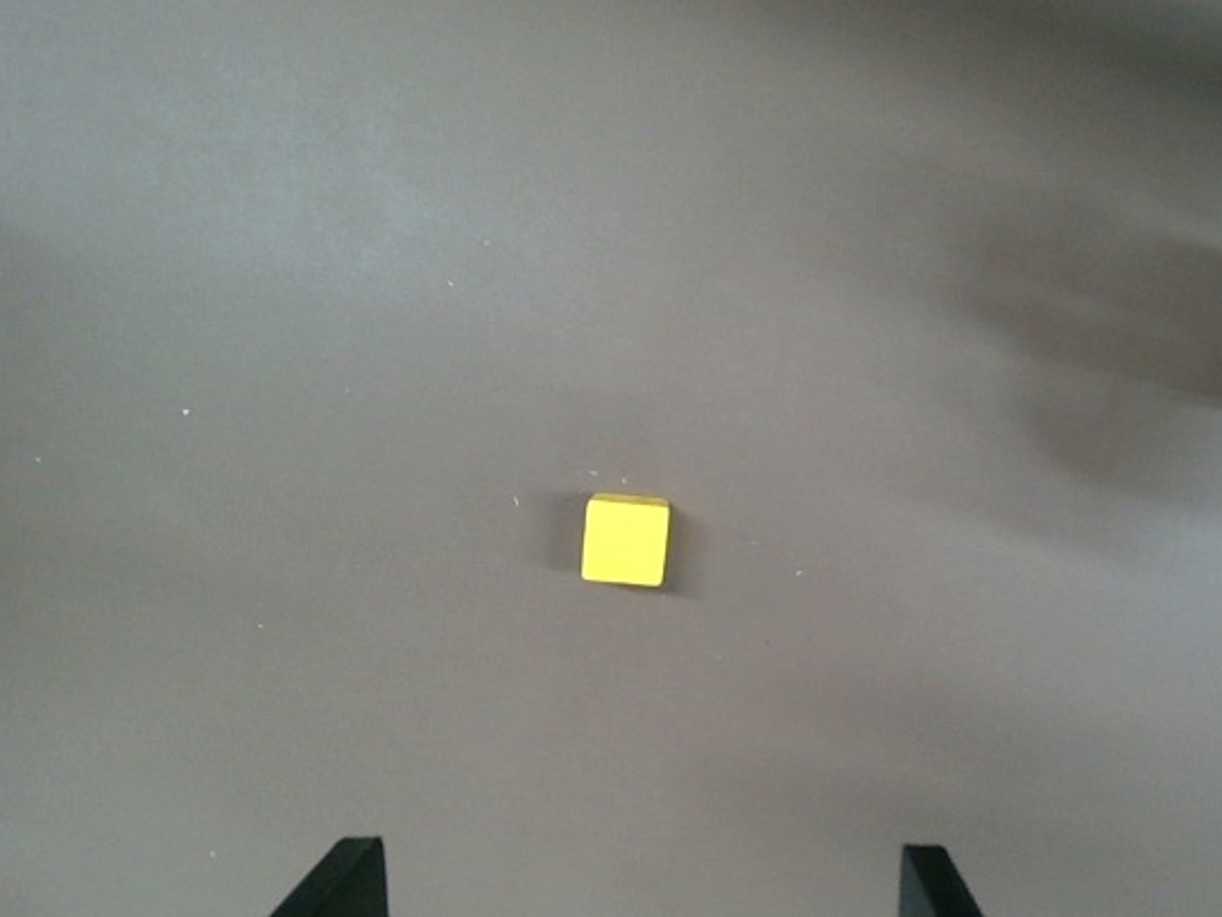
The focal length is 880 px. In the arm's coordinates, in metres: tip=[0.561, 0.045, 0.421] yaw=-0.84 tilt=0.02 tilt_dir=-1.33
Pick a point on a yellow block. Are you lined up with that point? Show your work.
Yellow block: at (625, 526)
Spot straight below the gripper: (677, 557)
Error right in the image ~ -0.030 m
Error up in the image ~ 0.026 m
Image right, in the arm's axes = (cos(yaw), sin(yaw)) = (cos(-0.84), sin(-0.84)) = (0.667, -0.745)
Image up, in the arm's axes = (-sin(yaw), cos(yaw)) = (0.745, 0.667)
Move = error right * image right + error up * image up = -0.030 * (0.667, -0.745) + 0.026 * (0.745, 0.667) = (-0.001, 0.040) m
Target = tip + move = (0.561, 0.045) + (-0.001, 0.040) = (0.560, 0.085) m
Distance to move = sqrt((-0.001)**2 + 0.040**2) = 0.040 m
Lined up (within 0.02 m)? 0.040 >= 0.02, so no
